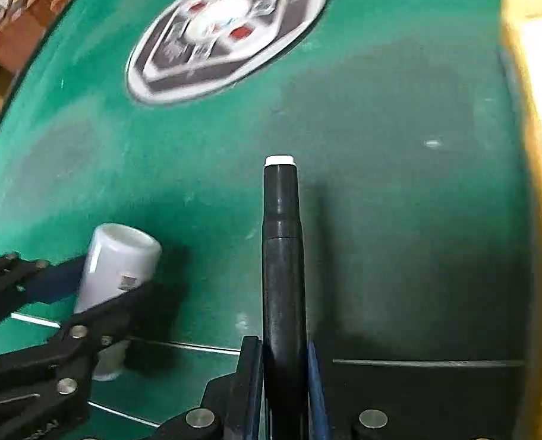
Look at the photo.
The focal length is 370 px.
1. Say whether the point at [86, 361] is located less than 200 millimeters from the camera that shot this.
Yes.
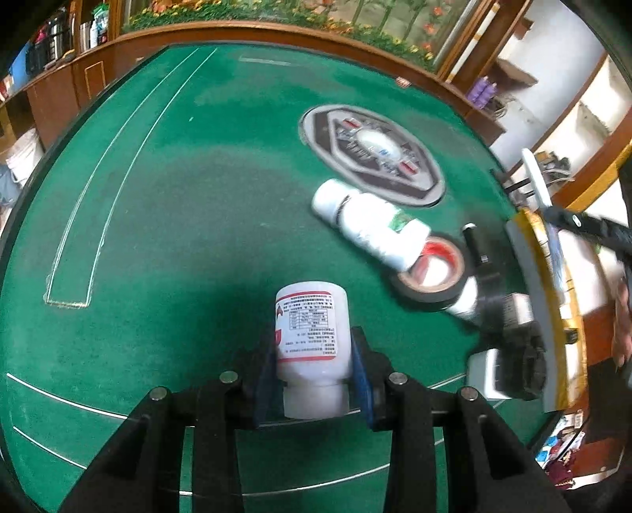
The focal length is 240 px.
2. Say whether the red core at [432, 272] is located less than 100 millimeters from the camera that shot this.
No.
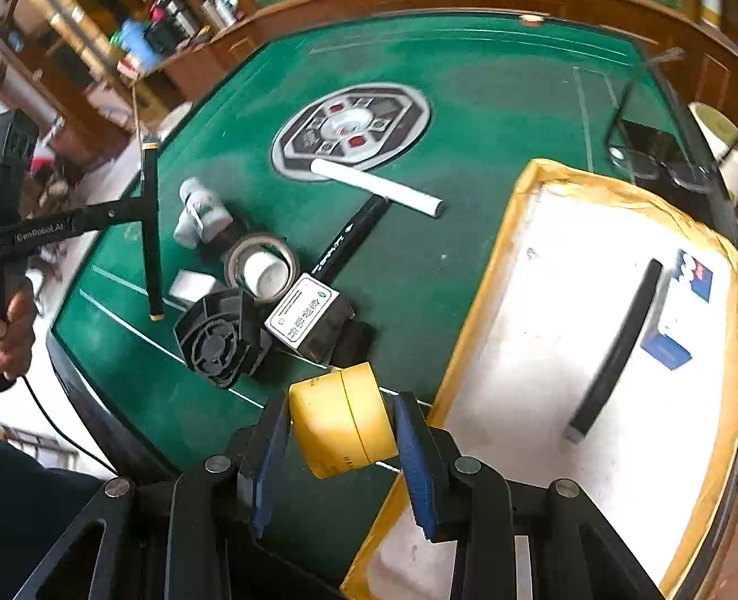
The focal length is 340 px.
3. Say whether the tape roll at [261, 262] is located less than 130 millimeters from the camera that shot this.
No.
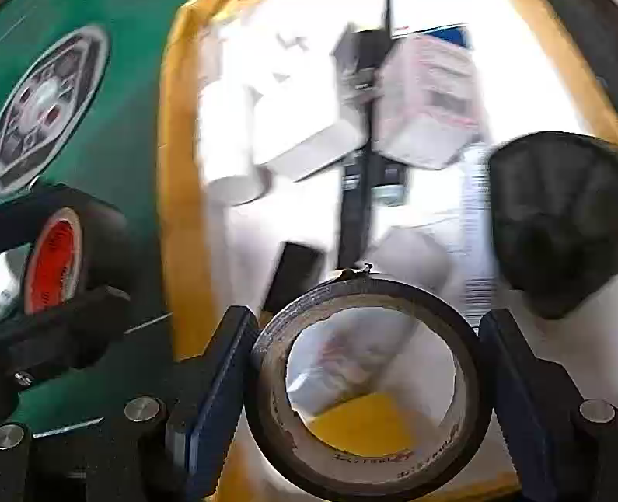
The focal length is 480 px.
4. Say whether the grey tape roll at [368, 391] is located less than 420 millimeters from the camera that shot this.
Yes.
